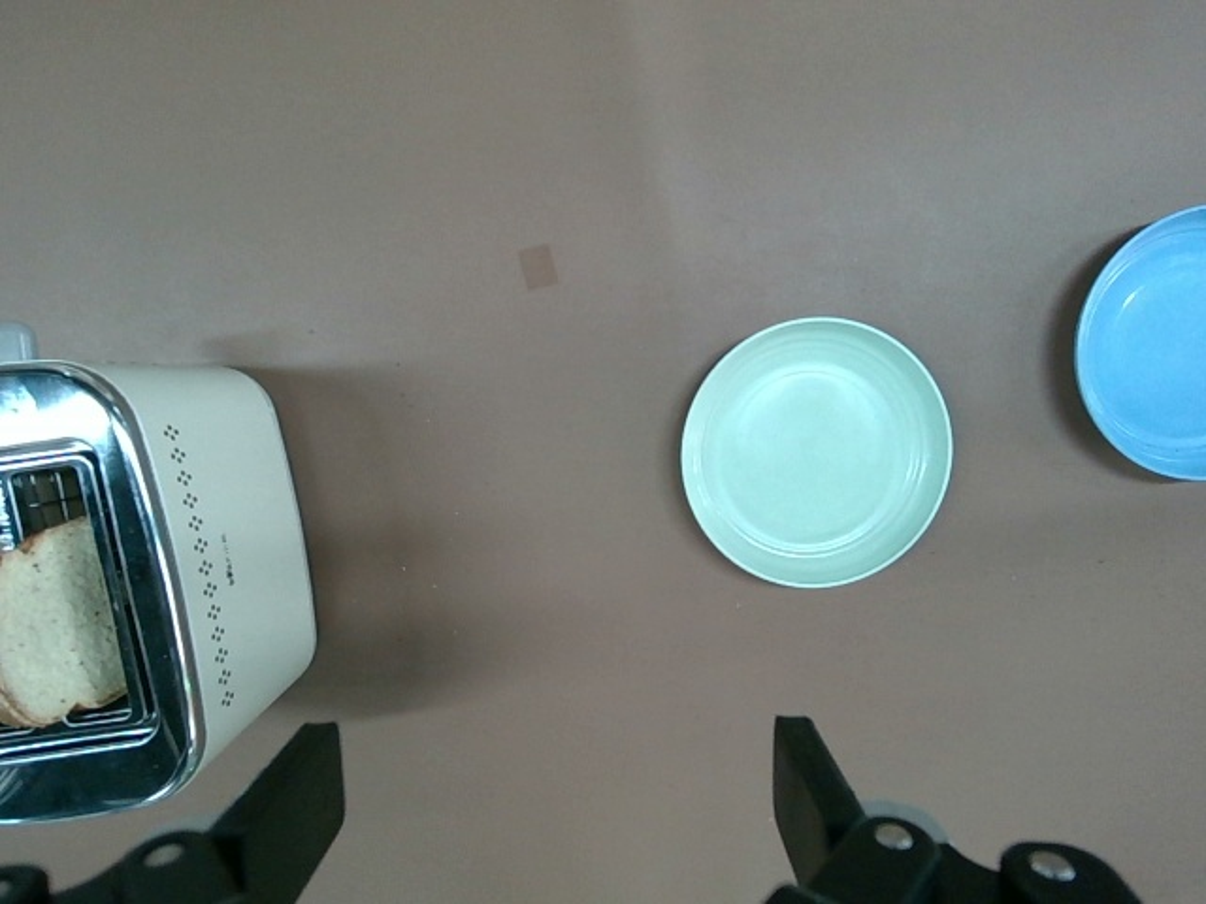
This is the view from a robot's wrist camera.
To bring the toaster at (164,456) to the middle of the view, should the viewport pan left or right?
left

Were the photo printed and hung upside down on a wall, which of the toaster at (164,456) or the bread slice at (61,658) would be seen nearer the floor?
the toaster

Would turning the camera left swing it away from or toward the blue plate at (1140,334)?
away from

